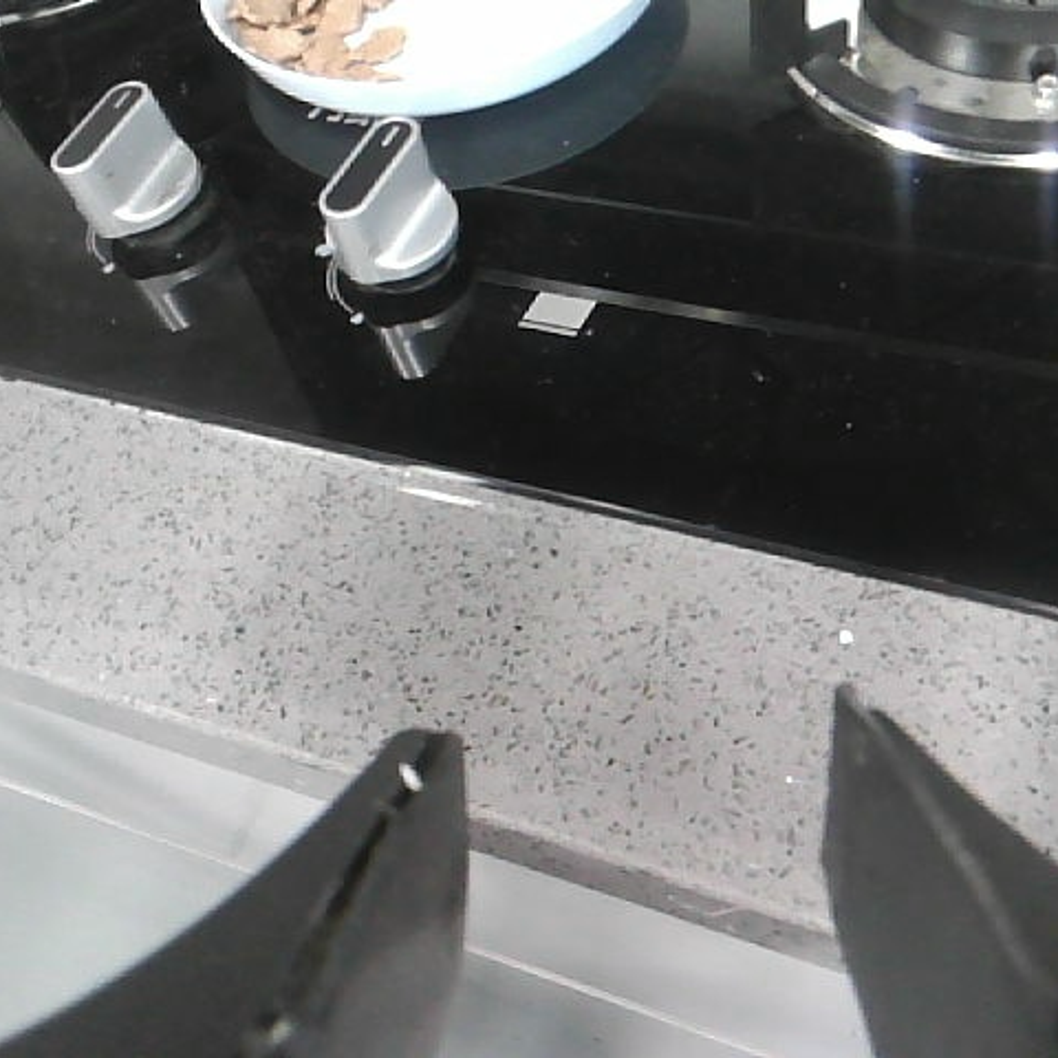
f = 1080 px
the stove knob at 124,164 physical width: 4.0 centimeters.
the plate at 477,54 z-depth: 40.0 centimeters.
